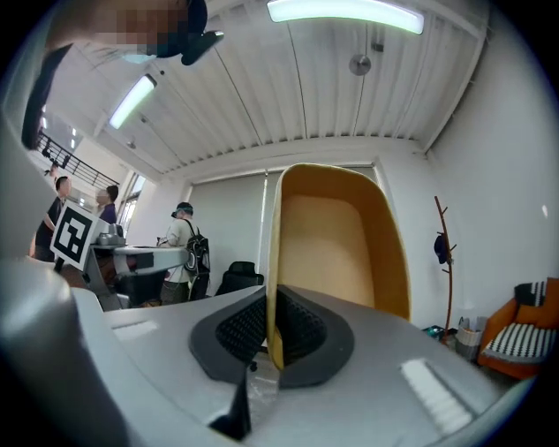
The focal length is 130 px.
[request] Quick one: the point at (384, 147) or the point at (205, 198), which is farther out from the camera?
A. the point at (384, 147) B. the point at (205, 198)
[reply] B.
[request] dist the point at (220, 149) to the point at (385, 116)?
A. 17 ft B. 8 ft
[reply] B.
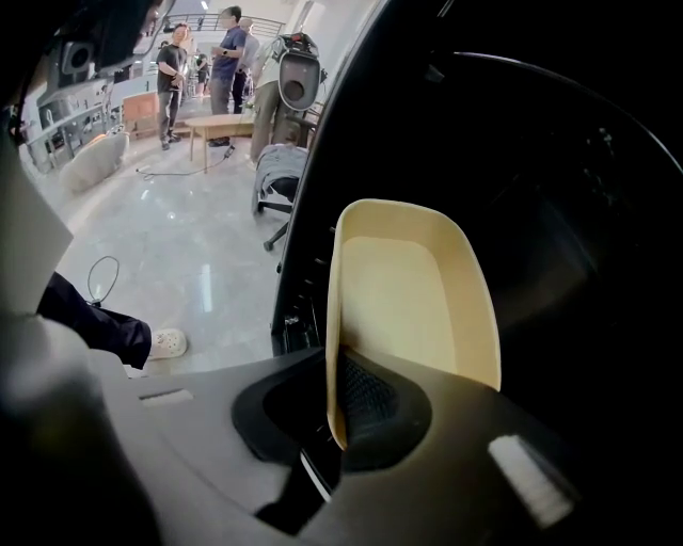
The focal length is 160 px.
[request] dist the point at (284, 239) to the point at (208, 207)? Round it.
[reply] 2 ft
